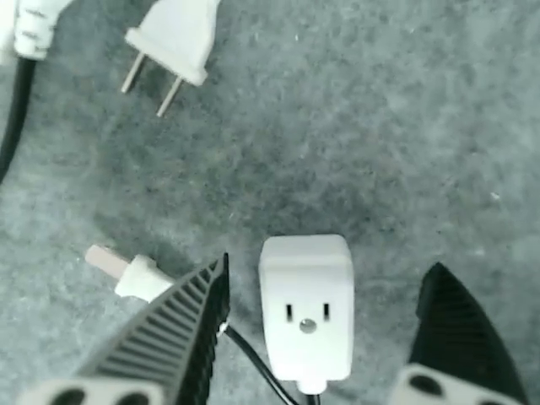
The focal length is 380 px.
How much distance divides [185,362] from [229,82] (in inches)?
3.06

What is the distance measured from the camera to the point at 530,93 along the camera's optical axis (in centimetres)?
11.1

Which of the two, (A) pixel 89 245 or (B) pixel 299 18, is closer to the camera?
(B) pixel 299 18

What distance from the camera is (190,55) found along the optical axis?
0.333 ft

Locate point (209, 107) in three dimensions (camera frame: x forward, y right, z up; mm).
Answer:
(118, -16, 28)

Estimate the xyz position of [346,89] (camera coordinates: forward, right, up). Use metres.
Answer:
(0.114, 0.025, 0.032)

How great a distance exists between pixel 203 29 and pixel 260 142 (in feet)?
0.119

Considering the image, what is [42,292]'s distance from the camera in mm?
153

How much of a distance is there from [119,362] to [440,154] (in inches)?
4.11

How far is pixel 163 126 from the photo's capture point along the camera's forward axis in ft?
0.397

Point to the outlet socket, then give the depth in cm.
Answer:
(305, 308), 11.5 cm

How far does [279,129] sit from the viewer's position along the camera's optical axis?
119mm

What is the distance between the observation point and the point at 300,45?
0.111 meters

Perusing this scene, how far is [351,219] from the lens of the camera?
0.419 ft

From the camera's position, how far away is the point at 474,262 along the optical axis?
12.9 centimetres

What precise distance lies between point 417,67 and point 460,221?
0.052m
